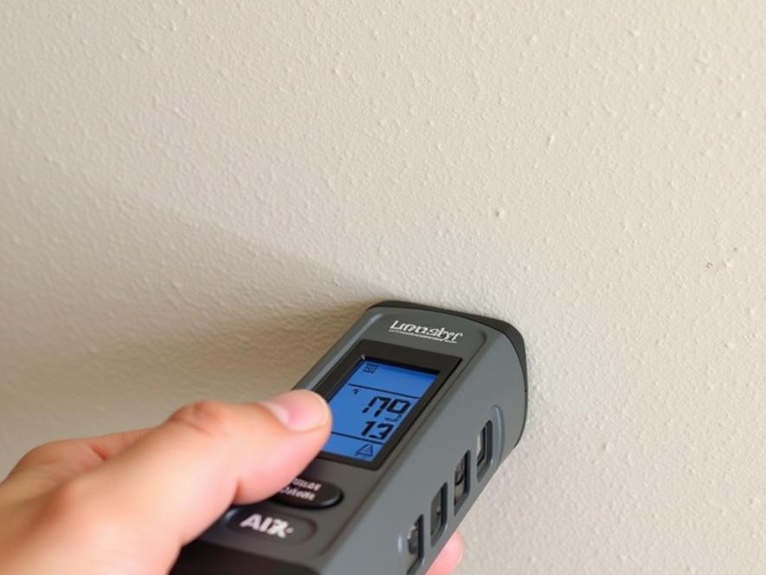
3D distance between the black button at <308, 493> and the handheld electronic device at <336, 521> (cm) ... 1.5
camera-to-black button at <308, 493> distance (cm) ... 40.0
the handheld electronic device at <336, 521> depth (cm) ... 38.9
